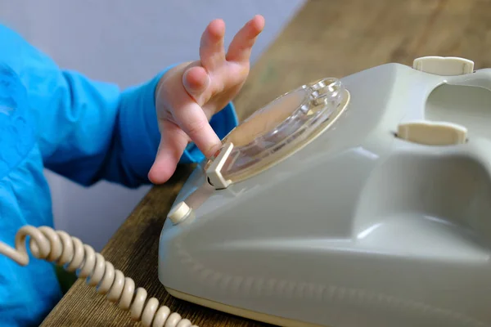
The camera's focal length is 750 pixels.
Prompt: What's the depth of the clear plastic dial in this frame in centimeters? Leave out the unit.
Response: 33.5

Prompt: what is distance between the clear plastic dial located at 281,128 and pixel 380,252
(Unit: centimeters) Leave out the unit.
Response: 7.4

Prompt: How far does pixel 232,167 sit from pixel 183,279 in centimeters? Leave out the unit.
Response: 5.4

